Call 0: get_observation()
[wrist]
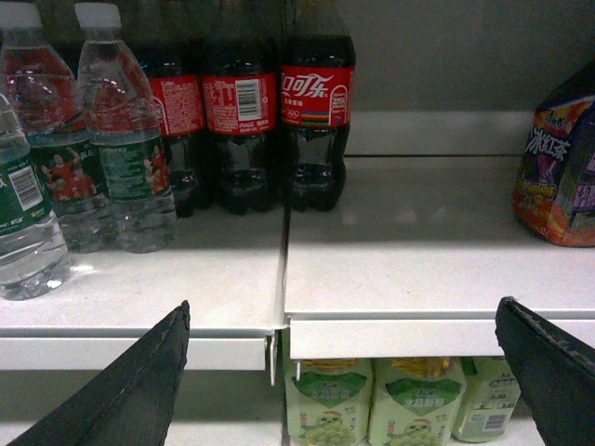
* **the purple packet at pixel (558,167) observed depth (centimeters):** 35.6
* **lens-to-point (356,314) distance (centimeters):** 29.3
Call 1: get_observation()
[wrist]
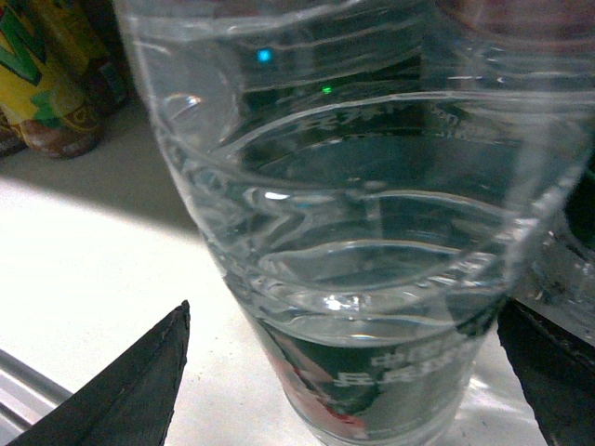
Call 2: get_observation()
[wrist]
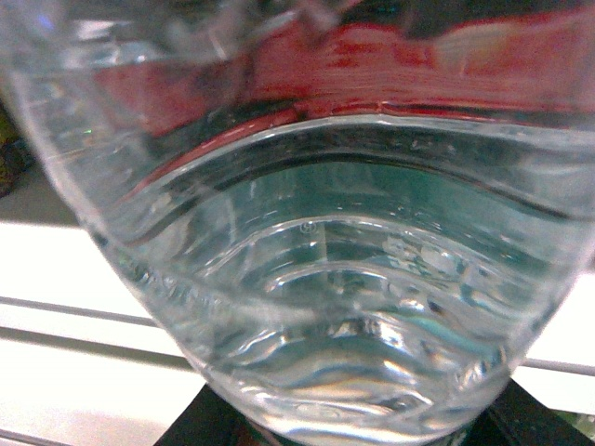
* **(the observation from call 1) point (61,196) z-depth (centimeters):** 30.0
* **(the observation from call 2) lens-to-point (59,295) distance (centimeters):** 34.5
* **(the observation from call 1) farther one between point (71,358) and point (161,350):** point (71,358)
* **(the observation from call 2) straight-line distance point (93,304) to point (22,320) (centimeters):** 7.3
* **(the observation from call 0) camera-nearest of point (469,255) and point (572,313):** point (572,313)
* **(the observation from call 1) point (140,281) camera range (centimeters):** 22.9
